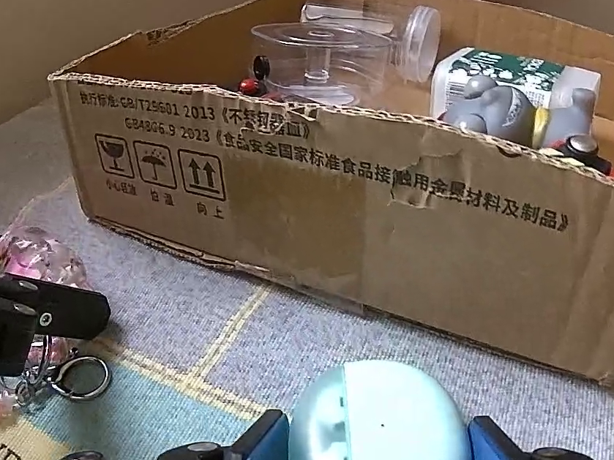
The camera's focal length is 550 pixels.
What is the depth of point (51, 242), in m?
0.195
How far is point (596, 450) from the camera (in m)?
0.167
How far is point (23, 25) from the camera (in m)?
0.360
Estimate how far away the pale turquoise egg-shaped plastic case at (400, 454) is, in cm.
13.3
